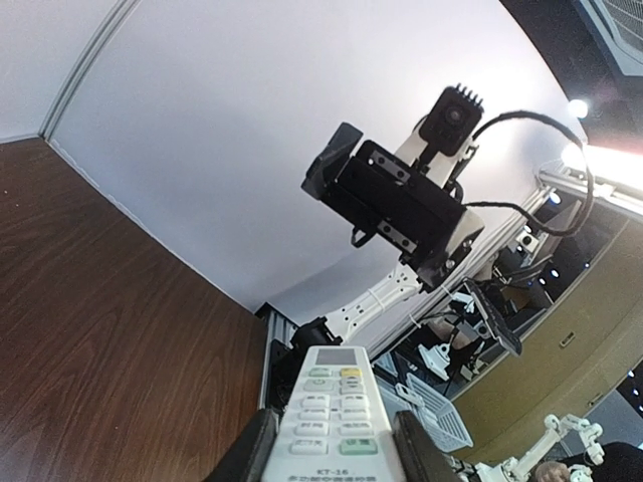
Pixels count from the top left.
> The spot at (508, 247) closer than 40 centimetres to the lens? Return JSON.
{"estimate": false}
> How far is the spot at (476, 384) from me, looking through this camera? Give it in cm. Return JSON.
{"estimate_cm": 278.7}
> Distance of the spot at (395, 445) from the lens? Give it in cm. Return JSON.
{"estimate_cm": 8.1}
> How much extra distance from the camera does the spot at (283, 259) have compared with the spot at (176, 263)? Give it in cm. Return JSON.
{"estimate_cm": 11.2}
> How far away from the viewer does the spot at (181, 174) sit? Give it in cm. Return JSON.
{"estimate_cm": 67.8}
> Find the distance between the spot at (299, 163) and the camera. Give it in cm. Return JSON.
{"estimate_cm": 69.8}
